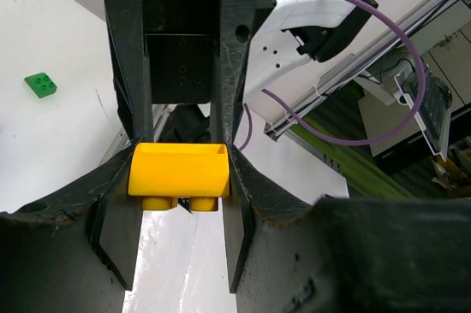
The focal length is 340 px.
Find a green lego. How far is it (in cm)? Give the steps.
Pixel: (39, 82)
Opposite edges: (33, 75), (50, 94)
Apparent size = sqrt((50 - 33)^2 + (94 - 75)^2) = 25 px
True size: about 4.6 cm
Distance = focal length * true size / apparent size = 340 * 4.6 / 25 = 62.6 cm
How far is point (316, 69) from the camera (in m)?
0.825
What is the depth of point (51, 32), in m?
0.710
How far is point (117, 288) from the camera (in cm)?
9.3
